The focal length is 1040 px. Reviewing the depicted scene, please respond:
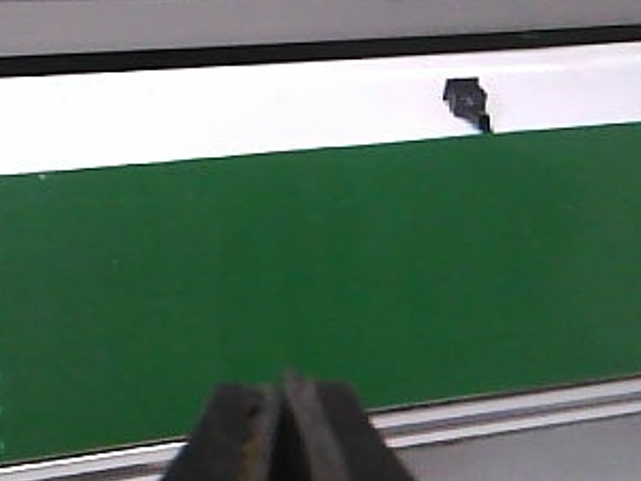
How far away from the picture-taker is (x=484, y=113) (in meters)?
0.631

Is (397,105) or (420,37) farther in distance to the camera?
(420,37)

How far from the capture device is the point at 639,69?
0.694 metres

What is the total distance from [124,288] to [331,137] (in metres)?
0.232

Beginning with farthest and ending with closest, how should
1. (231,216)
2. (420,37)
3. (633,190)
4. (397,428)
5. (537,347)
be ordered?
(420,37), (633,190), (231,216), (537,347), (397,428)

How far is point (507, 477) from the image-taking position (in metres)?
0.438

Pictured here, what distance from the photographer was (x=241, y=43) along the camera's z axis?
2.115 ft

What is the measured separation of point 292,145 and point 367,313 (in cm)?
20.9

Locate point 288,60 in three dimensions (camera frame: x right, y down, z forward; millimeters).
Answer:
(-20, -114, 660)

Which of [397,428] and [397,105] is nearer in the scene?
[397,428]

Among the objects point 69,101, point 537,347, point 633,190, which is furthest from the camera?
point 69,101

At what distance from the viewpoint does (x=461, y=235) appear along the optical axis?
43.9 cm

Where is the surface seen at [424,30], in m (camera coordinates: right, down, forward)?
(0.067, -0.135, 0.673)

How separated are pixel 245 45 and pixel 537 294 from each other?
30.0 cm

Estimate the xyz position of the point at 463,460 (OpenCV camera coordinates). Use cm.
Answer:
(5.9, 9.2, 44.2)

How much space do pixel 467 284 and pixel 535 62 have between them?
30.9cm

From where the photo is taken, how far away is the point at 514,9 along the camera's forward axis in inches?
26.72

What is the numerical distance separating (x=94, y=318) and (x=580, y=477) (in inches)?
8.31

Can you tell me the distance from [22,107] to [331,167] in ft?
0.716

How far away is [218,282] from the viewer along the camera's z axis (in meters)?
0.404

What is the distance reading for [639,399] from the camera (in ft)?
1.310

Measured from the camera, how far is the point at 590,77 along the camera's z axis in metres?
0.679
